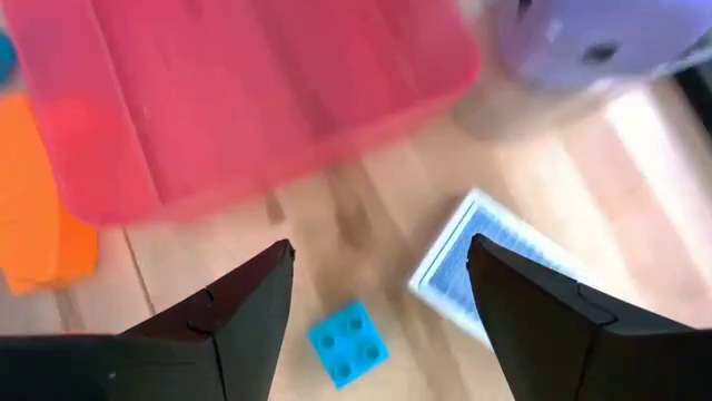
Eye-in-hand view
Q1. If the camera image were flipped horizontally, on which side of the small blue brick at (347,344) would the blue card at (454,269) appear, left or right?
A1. left

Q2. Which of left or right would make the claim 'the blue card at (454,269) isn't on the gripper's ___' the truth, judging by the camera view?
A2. left

